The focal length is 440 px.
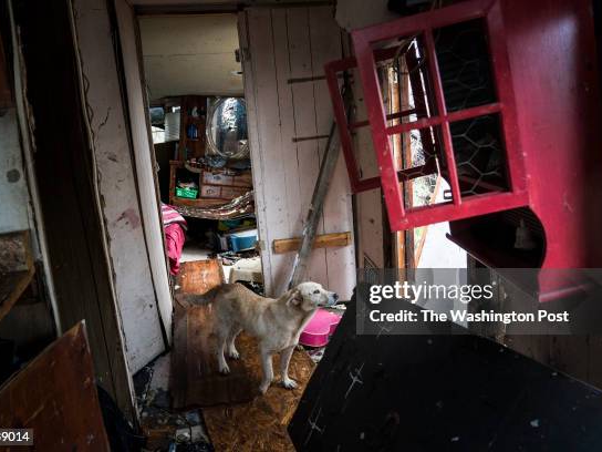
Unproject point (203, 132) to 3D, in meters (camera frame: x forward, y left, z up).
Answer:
(6.71, 1.49, 1.42)

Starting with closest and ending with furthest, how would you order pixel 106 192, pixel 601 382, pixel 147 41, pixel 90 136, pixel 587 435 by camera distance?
pixel 587 435 < pixel 601 382 < pixel 90 136 < pixel 106 192 < pixel 147 41

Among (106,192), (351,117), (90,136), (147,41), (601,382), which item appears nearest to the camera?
(601,382)

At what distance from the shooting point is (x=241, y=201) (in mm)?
5987

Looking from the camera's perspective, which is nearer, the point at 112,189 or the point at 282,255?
the point at 112,189

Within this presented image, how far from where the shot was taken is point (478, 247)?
1401 millimetres

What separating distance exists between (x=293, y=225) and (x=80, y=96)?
1.95m

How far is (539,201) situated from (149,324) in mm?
2489

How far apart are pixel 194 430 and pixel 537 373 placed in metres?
1.73

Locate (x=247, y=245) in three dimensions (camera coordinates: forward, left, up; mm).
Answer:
(5609, 683, -247)

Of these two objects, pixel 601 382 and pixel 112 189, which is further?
pixel 112 189

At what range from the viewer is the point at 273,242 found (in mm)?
3392

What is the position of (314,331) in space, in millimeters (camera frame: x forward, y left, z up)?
(2943, -92, -704)

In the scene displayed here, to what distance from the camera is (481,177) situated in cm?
117

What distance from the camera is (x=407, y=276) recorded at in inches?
106

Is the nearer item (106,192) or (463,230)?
(463,230)

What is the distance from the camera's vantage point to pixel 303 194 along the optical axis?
3.34 meters

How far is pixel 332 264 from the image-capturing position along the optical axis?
11.5ft

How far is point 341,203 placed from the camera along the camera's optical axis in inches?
133

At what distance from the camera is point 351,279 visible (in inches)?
141

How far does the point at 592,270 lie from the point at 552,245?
0.15 meters

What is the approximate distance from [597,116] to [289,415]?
1.90 meters

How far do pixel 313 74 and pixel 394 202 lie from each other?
7.70 feet
